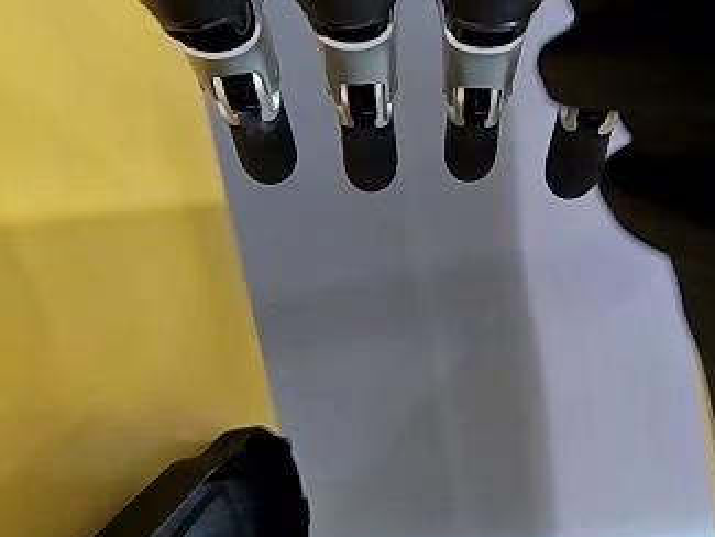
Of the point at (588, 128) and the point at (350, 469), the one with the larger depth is the point at (350, 469).
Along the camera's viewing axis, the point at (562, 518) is 665 mm out.
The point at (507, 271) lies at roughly 638 mm from the camera.
